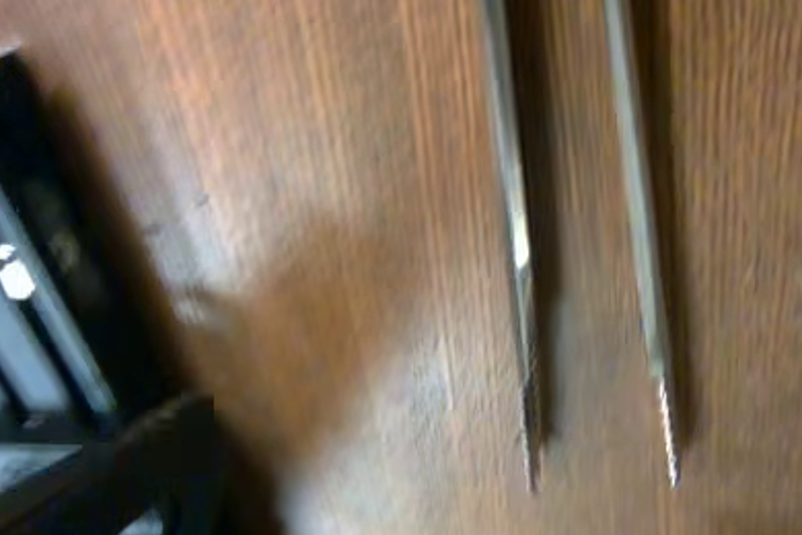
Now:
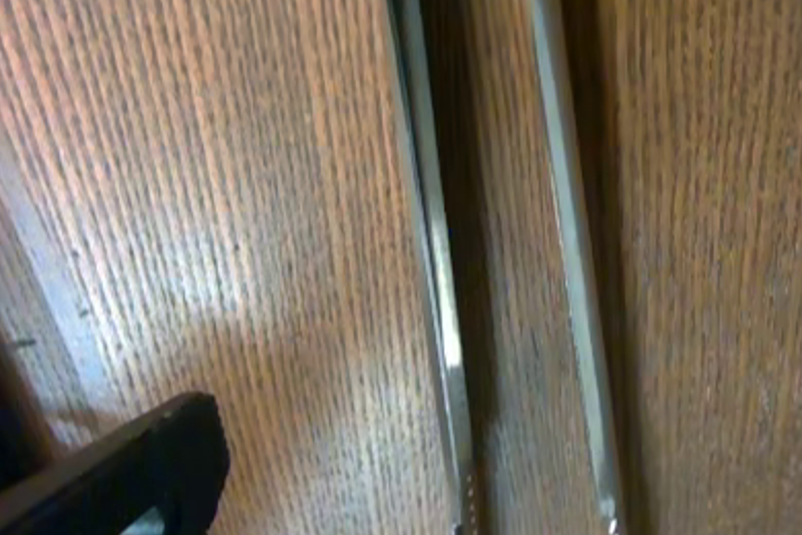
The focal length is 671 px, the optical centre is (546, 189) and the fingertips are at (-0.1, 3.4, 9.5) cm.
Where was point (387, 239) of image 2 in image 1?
[463, 130]
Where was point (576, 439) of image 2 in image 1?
[630, 313]
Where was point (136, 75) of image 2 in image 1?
out of view
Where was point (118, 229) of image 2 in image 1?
[230, 125]
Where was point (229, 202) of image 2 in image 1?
[326, 99]
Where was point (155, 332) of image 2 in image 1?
[261, 218]
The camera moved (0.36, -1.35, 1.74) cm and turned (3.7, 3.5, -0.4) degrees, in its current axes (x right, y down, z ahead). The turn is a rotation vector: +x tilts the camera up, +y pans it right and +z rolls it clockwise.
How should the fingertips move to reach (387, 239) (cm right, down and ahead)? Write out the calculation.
In image 1: (463, 130)
Lens distortion: small
Without the rotation = (463, 130) rotated by (-3.7, -3.5, 0.4) degrees = (422, 172)
Parallax in y = 172 − 239 = -67 px
Pixels from centre = 172 − 189 = -17 px
Depth = (focal length × move down − pixels from centre × move ahead) / parallax = (671 × (-1.35) − (-17) × 1.74) / (-67) = (-905.85 − (-29.58)) / (-67) = -876.27 / (-67) = 13.1 cm
Right of the camera = (x − centre x) × depth / focal length = (387 − 546) × 13.1 / 671 = -3.1 cm
Down from the camera = (y − centre y) × depth / focal length = (239 − 189) × 13.1 / 671 = 1.0 cm
From the fingertips = (right, down, depth) − fingertips = (-3.1, 1.0, 13.1) − (-0.1, 3.4, 9.5) = (-3.0, -2.4, 3.6) cm
Between the fingers? no
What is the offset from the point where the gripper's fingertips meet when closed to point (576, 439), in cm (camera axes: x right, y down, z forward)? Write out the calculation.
In image 1: (630, 313)
Lens distortion: small
Without the rotation = (630, 313) rotated by (-3.7, -3.5, 0.4) degrees = (588, 358)
Parallax in y = 358 − 439 = -81 px
Pixels from centre = 358 − 189 = 169 px
Depth = (focal length × move down − pixels from centre × move ahead) / parallax = (671 × (-1.35) − 169 × 1.74) / (-81) = (-905.85 − 294.06) / (-81) = -1199.91 / (-81) = 14.8 cm
Right of the camera = (x − centre x) × depth / focal length = (576 − 546) × 14.8 / 671 = 0.7 cm
Down from the camera = (y − centre y) × depth / focal length = (439 − 189) × 14.8 / 671 = 5.5 cm
From the fingertips = (right, down, depth) − fingertips = (0.7, 5.5, 14.8) − (-0.1, 3.4, 9.5) = (0.8, 2.1, 5.3) cm
Between the fingers? no
